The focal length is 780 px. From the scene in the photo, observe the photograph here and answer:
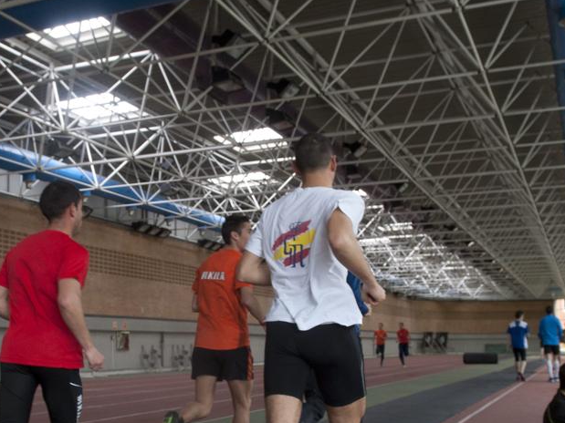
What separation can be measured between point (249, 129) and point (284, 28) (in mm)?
7430

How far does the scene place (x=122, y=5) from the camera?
1158cm

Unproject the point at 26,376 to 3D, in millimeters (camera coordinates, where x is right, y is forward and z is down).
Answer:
(-1290, 3810, 835)

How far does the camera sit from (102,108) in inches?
883

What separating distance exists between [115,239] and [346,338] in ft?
89.8

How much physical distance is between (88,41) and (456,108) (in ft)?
36.1

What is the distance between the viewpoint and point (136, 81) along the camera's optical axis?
20.7 meters

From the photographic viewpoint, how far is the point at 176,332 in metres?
33.6

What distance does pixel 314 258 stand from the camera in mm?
3569

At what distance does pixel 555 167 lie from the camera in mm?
24118

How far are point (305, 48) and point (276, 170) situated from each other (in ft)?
32.5

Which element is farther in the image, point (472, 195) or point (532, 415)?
point (472, 195)

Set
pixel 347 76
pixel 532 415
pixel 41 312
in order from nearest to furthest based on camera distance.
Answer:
pixel 41 312, pixel 532 415, pixel 347 76

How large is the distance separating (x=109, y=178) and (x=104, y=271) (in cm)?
615

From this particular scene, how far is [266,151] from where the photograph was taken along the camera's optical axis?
85.9ft

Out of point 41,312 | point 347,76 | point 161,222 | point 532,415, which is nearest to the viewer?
point 41,312

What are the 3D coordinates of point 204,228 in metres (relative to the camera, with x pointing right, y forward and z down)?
(-3.66, 36.24, 0.78)

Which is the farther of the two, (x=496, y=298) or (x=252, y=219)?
(x=496, y=298)

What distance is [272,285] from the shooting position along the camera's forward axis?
12.1 feet

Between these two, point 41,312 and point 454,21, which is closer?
point 41,312

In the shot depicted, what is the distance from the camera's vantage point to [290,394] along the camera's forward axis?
3.38 meters

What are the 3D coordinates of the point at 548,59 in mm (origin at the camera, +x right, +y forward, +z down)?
(6218, 19721, -3586)

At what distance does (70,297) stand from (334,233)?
1341mm
